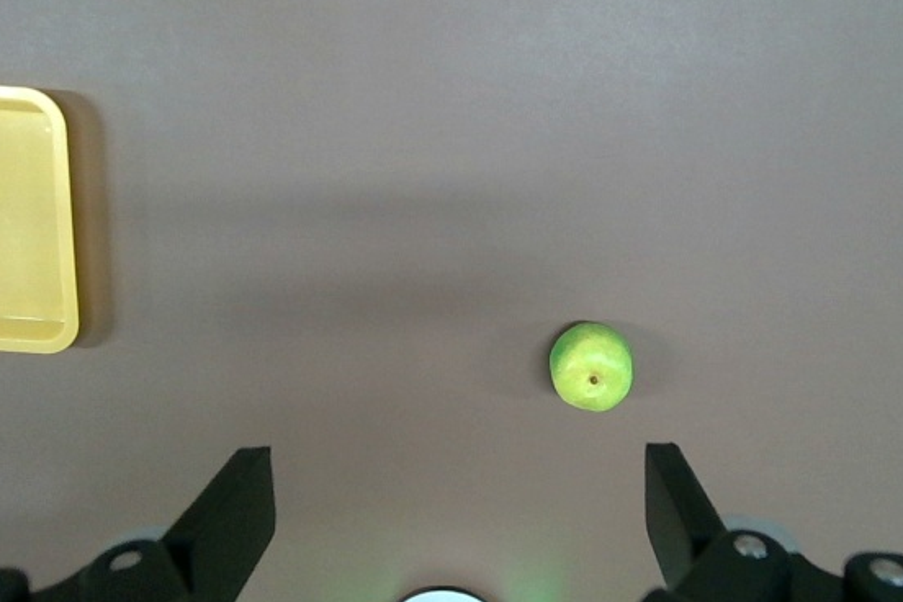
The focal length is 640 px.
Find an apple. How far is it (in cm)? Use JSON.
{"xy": [589, 362], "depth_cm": 59.5}
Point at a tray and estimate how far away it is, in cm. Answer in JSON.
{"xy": [26, 309], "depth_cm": 65.6}
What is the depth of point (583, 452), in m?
0.681
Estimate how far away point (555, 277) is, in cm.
64.1
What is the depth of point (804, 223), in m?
0.624
